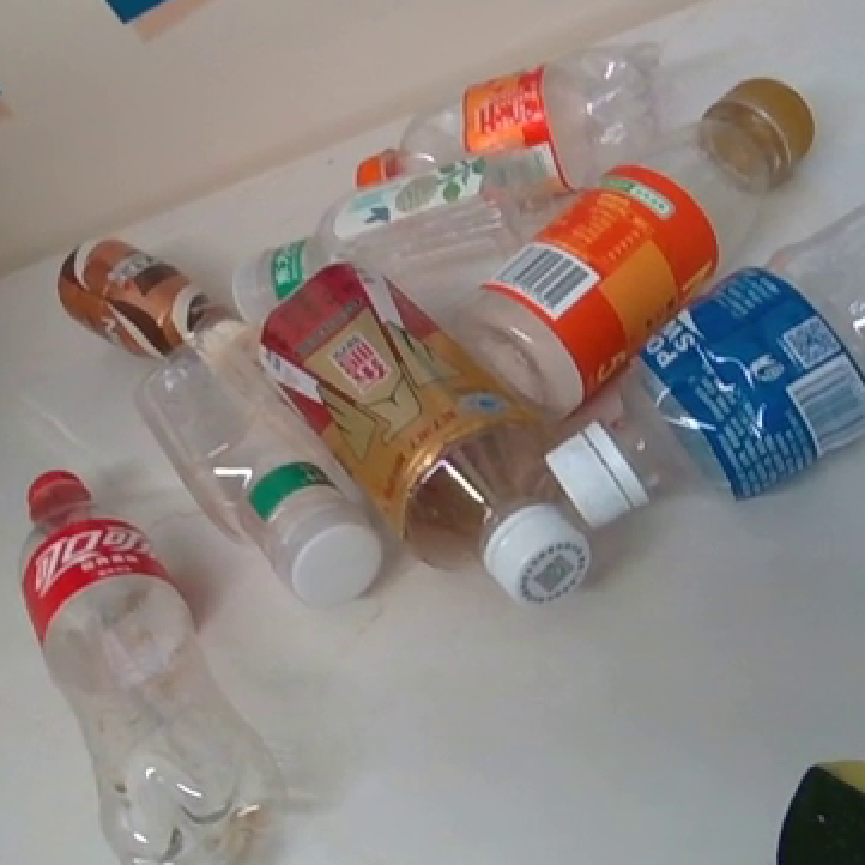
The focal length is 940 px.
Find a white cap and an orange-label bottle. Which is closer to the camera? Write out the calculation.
White cap: at (535, 552), depth: about 29.1 cm
Orange-label bottle: at (631, 250), depth: about 33.6 cm
Compare the depths: 29.1 < 33.6
Answer: white cap
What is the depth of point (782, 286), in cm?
27.9
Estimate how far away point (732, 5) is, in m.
0.47
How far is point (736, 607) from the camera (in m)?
0.29
